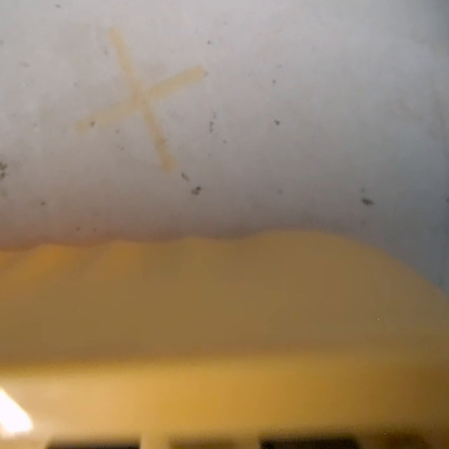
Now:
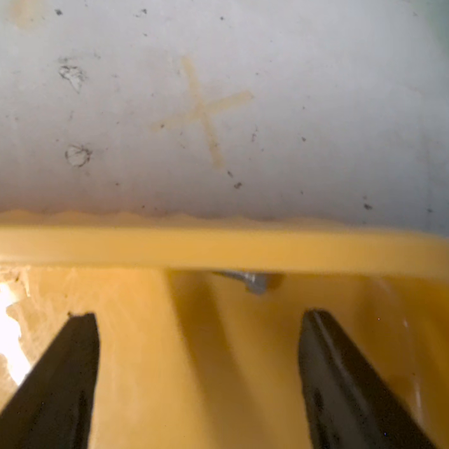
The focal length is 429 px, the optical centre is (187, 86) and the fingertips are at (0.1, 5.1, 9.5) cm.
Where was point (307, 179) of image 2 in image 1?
[285, 174]
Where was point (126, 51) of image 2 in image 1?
[36, 31]
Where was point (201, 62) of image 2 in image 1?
[135, 35]
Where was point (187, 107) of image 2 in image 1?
[121, 95]
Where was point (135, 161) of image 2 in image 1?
[62, 173]
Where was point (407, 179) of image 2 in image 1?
[417, 160]
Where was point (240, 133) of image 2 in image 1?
[194, 122]
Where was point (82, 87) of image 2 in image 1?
out of view
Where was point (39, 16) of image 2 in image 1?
out of view
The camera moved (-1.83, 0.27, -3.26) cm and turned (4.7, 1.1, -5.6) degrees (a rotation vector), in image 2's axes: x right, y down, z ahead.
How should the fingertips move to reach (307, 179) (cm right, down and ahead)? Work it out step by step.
In image 1: (285, 174)
Lens distortion: small
Without the rotation = (285, 174) rotated by (-4.7, -1.1, 5.6) degrees = (267, 220)
Disparity in y = 220 − 179 = 41 px
Pixels from centre = 220 − 86 = 134 px
Depth = (focal length × move down − pixels from centre × move ahead) ÷ disparity = (429 × 0.27 − 134 × (-3.26)) ÷ 41 = (115.83 − (-436.84)) ÷ 41 = 552.67 ÷ 41 = 13.5 cm
Right of the camera ≈ 3.8 cm
Down from the camera ≈ 2.7 cm
From the fingertips = (right, down, depth) − fingertips = (3.8, 2.7, 13.5) − (0.1, 5.1, 9.5) = (3.7, -2.4, 4.0) cm
Is that point where the fingertips would close? no
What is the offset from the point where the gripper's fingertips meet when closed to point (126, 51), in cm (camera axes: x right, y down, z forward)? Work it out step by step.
In image 1: (36, 31)
Lens distortion: small
Without the rotation = (36, 31) rotated by (-4.7, -1.1, 5.6) degrees = (32, 51)
Disparity in x = 32 − 126 = -94 px
Pixels from centre = 32 − 187 = -155 px
Depth = (focal length × move right − pixels from centre × move ahead) ÷ disparity = (429 × (-1.83) − (-155) × (-3.26)) ÷ (-94) = (-785.07 − 505.3) ÷ (-94) = -1290.37 ÷ (-94) = 13.7 cm
Right of the camera = (x − centre x) × depth ÷ focal length = (126 − 187) × 13.7 ÷ 429 = -1.9 cm
Down from the camera = (y − centre y) × depth ÷ focal length = (51 − 86) × 13.7 ÷ 429 = -1.1 cm
From the fingertips = (right, down, depth) − fingertips = (-1.9, -1.1, 13.7) − (0.1, 5.1, 9.5) = (-2.0, -6.2, 4.2) cm
Is that point where the fingertips would close? no
